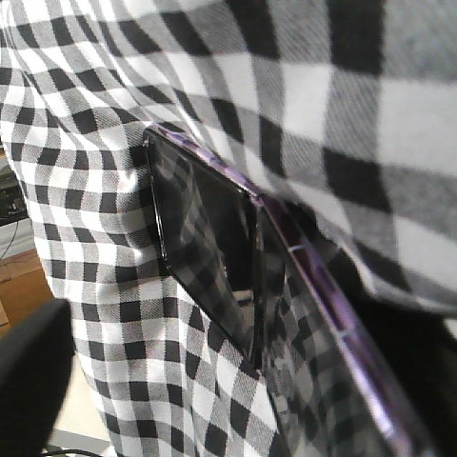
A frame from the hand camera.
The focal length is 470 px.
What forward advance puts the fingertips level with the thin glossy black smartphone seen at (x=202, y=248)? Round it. Looking down the gripper's axis, the fingertips are behind the thin glossy black smartphone seen at (x=202, y=248) by 5 centimeters.
